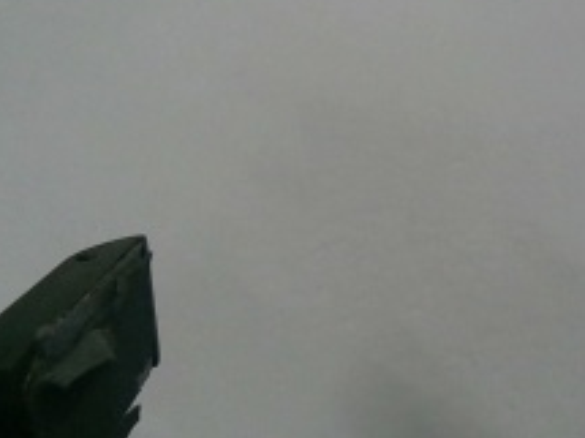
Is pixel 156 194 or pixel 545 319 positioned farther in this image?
pixel 156 194

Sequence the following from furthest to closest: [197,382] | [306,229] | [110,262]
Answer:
[306,229]
[197,382]
[110,262]

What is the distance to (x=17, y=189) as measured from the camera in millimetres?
188

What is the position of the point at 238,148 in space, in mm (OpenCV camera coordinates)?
(-17, -22, 190)

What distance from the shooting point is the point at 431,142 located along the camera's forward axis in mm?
187

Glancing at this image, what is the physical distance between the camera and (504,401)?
14.5 cm

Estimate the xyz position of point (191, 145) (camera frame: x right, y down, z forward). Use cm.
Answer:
(-3.1, -2.3, 19.2)

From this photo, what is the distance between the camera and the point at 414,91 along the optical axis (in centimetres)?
19.8

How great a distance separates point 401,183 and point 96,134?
0.099 meters

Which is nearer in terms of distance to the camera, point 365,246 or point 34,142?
point 365,246

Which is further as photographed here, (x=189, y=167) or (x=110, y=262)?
(x=189, y=167)

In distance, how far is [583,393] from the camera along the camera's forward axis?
145mm

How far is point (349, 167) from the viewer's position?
0.604ft

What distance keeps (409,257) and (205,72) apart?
97 mm

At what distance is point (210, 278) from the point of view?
0.551ft

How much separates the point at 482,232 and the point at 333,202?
0.045m

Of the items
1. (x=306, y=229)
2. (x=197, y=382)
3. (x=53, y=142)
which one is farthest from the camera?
(x=53, y=142)

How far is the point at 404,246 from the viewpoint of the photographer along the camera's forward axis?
0.169m

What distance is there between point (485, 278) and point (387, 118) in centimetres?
6.3

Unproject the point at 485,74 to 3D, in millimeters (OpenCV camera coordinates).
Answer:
(67, -50, 200)

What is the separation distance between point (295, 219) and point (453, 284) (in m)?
0.050

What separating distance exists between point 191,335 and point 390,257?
2.32 inches

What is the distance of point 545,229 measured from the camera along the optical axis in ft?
0.553
